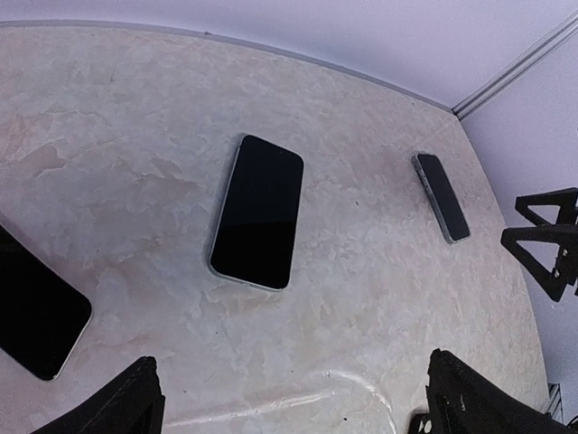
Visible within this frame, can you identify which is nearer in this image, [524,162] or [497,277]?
[497,277]

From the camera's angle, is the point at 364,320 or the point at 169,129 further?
the point at 364,320

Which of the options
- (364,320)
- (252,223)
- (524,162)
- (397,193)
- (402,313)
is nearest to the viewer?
(252,223)

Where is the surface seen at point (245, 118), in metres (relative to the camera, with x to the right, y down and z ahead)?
(-0.049, -0.106, 0.332)

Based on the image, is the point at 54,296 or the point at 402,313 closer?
the point at 54,296

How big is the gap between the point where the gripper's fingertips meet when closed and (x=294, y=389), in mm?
170

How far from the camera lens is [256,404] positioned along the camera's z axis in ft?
0.714

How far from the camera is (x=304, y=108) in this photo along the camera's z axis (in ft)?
1.275

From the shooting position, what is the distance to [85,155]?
9.01 inches

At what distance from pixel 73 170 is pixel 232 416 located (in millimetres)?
232

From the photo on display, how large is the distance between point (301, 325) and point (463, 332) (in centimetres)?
25.9

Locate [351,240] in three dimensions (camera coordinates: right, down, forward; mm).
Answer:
(66, 24, 335)

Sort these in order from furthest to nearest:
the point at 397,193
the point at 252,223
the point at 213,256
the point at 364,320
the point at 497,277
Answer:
the point at 497,277
the point at 397,193
the point at 364,320
the point at 252,223
the point at 213,256

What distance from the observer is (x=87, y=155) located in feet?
0.754

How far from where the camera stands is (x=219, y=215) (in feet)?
0.875

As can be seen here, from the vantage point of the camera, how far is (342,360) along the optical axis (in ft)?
0.886

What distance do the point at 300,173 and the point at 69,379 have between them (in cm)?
27.6

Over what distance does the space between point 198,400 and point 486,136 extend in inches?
32.04

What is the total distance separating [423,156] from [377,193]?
14.5cm

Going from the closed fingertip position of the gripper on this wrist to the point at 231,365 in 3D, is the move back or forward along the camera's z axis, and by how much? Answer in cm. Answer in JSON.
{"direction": "forward", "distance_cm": 12.9}

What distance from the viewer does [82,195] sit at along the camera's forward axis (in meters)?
0.216

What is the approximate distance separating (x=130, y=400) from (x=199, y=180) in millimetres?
222

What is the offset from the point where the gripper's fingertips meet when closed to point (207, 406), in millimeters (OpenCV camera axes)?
(-62, 87, 106)

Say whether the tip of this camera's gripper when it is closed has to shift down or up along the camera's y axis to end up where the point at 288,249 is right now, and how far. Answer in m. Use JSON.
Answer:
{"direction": "up", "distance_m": 0.023}

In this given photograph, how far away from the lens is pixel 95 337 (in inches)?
7.19

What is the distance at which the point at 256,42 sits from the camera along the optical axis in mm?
426

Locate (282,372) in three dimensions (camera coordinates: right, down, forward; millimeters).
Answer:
(-6, 126, 240)
